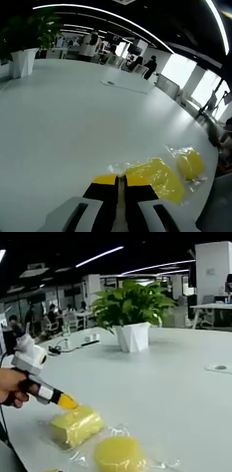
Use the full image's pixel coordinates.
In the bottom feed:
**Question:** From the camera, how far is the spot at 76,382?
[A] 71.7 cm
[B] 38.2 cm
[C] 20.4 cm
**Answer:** [A] 71.7 cm

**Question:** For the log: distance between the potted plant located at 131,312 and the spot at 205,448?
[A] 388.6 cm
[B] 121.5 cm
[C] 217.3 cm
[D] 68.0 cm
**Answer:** [D] 68.0 cm

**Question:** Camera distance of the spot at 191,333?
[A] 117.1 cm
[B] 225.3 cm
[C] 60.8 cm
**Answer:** [A] 117.1 cm

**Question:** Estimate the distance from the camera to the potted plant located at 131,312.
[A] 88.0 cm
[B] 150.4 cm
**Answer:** [A] 88.0 cm

